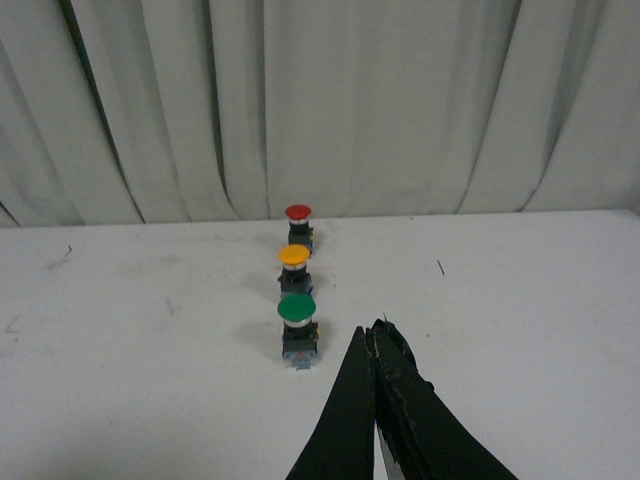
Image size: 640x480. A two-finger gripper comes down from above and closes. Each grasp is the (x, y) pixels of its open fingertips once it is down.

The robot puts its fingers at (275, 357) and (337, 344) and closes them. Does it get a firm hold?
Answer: No

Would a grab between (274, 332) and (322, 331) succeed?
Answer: Yes

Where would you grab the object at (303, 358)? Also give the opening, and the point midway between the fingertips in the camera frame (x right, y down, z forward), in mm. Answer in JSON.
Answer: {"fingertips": [[270, 327], [327, 328]], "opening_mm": 59, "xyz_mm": [-23, 87, 416]}

